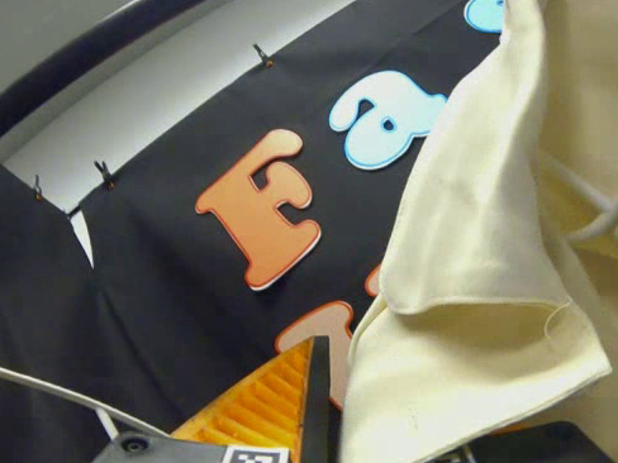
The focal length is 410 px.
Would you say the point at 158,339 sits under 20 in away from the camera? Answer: no
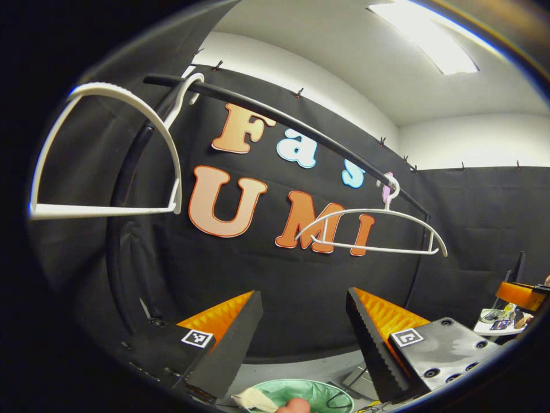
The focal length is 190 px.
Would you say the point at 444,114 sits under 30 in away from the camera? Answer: no
